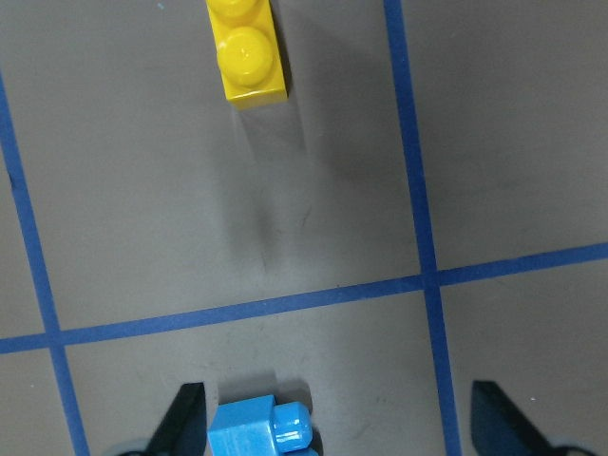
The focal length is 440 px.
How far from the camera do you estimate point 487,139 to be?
0.26 metres

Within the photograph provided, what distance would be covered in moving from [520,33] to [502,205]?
99mm

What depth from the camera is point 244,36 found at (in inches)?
8.01

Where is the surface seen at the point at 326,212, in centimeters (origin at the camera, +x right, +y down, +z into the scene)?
(1.2, -1.1, 26.7)

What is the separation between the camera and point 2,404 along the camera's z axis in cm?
28.6

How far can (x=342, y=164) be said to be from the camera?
0.26 meters

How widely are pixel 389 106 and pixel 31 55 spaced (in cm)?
21.2

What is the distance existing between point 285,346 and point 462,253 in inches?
4.88

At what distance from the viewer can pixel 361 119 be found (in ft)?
0.85

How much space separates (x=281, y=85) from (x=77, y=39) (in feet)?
0.43

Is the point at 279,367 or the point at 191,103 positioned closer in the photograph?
the point at 191,103

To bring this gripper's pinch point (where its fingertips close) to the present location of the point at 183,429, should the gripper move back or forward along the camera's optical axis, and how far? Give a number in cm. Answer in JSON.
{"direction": "back", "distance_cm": 4.0}

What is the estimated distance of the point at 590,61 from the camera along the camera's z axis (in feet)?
0.83

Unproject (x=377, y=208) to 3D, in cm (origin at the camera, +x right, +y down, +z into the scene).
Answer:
(4.3, -1.3, 26.7)

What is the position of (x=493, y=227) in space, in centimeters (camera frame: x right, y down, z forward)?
(11.3, -0.1, 26.7)

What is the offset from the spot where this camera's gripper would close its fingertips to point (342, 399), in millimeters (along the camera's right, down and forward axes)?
(11, 52, 123)

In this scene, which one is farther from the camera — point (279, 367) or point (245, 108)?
point (279, 367)

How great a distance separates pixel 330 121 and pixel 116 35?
0.13 meters

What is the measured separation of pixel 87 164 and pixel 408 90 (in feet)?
0.64

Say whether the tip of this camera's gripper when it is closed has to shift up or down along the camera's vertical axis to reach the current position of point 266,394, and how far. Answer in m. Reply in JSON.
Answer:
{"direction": "down", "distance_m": 0.048}

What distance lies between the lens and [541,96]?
0.26m

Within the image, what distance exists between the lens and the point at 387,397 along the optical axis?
28.2 cm

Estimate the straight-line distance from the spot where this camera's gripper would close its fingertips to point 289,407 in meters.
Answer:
0.12

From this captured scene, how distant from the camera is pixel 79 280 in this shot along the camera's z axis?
274mm
